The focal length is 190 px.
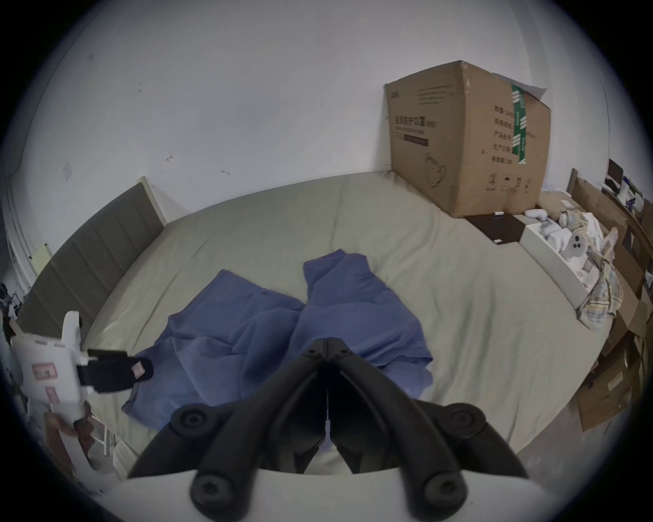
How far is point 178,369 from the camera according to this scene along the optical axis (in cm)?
24.4

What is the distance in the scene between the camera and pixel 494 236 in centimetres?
42.5

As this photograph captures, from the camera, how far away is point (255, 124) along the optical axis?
30.86 inches

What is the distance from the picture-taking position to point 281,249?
513 mm

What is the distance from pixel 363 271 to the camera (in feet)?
1.266

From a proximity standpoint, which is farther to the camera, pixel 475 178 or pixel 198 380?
pixel 475 178

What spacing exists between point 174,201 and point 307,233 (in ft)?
3.454

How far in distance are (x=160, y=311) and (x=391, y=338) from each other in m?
0.569

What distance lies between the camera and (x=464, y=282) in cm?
33.2

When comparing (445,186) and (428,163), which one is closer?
(445,186)

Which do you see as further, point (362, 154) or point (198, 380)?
point (362, 154)

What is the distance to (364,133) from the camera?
86.5cm

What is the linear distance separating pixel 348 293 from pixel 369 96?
99.1 cm

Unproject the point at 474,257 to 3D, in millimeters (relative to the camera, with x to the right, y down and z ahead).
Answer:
(358, -9, 380)

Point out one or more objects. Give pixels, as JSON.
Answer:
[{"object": "checked cloth", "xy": [597, 292]}]

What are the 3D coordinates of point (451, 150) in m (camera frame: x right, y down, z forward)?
(0.381, -0.339, 0.447)

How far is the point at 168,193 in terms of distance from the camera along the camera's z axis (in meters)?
0.918

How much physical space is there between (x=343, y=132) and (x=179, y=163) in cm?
95.5
